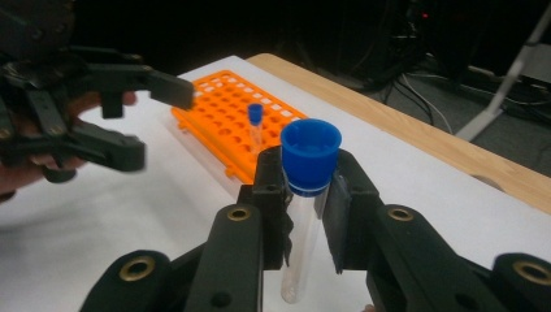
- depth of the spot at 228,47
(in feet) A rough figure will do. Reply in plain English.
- Looks like 4 ft.
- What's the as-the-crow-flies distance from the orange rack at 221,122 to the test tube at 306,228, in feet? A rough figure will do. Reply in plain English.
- That's roughly 1 ft.
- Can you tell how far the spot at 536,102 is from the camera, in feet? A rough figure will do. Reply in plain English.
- Roughly 5 ft.
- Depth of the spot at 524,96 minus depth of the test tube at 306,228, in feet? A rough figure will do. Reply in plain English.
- by 5 ft
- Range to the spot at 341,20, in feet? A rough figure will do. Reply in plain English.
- Depth: 5 ft.
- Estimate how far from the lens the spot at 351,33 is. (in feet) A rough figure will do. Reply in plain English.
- Close to 5 ft.
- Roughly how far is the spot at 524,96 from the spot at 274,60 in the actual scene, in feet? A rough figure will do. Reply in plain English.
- It's about 6 ft.
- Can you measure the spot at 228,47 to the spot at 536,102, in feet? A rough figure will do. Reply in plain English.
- About 6 ft.
